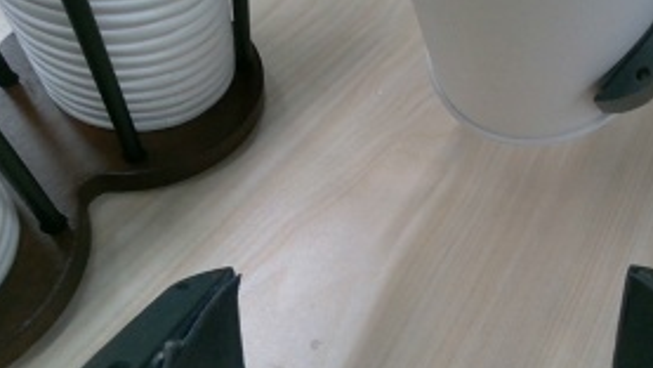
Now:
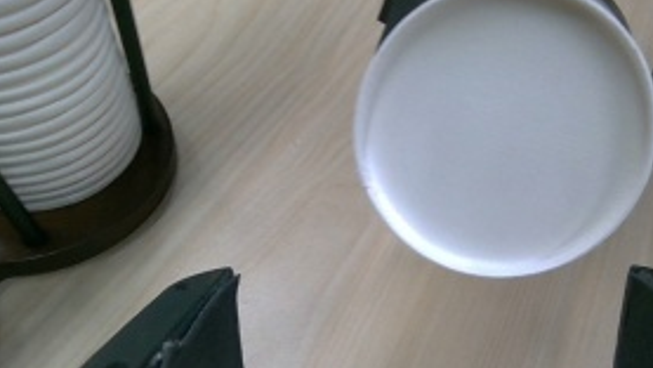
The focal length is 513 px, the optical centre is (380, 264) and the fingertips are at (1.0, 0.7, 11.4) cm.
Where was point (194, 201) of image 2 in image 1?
[280, 138]
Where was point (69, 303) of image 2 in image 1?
[160, 220]
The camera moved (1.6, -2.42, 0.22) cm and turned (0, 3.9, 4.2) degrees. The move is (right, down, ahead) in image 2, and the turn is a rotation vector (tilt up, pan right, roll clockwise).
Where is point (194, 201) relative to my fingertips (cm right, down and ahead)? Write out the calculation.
In image 1: (280, 138)
Lens distortion: small
Corrected for the turn = (280, 138) rotated by (0, -3.9, -4.2) degrees = (234, 145)
Shift in y = 145 - 201 = -56 px
Pixels from centre = 145 - 264 = -119 px
Depth = (focal length * move down - pixels from centre * move ahead) / shift = (513 * (-2.42) - (-119) * 0.22) / (-56) = (-1241.46 - (-26.18)) / (-56) = -1215.28 / (-56) = 21.7 cm
Right of the camera = (x - centre x) * depth / focal length = (194 - 380) * 21.7 / 513 = -7.9 cm
Down from the camera = (y - centre y) * depth / focal length = (201 - 264) * 21.7 / 513 = -2.7 cm
Offset = (right, down, depth) - fingertips = (-7.9, -2.7, 21.7) - (1.0, 0.7, 11.4) = (-8.9, -3.4, 10.3) cm
Between the fingers? no
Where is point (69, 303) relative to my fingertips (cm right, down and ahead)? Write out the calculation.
In image 1: (160, 220)
Lens distortion: small
Corrected for the turn = (160, 220) rotated by (0, -3.9, -4.2) degrees = (115, 237)
Shift in y = 237 - 303 = -66 px
Pixels from centre = 237 - 264 = -27 px
Depth = (focal length * move down - pixels from centre * move ahead) / shift = (513 * (-2.42) - (-27) * 0.22) / (-66) = (-1241.46 - (-5.94)) / (-66) = -1235.52 / (-66) = 18.7 cm
Right of the camera = (x - centre x) * depth / focal length = (69 - 380) * 18.7 / 513 = -11.3 cm
Down from the camera = (y - centre y) * depth / focal length = (303 - 264) * 18.7 / 513 = 1.4 cm
Offset = (right, down, depth) - fingertips = (-11.3, 1.4, 18.7) - (1.0, 0.7, 11.4) = (-12.3, 0.7, 7.3) cm
Between the fingers? no
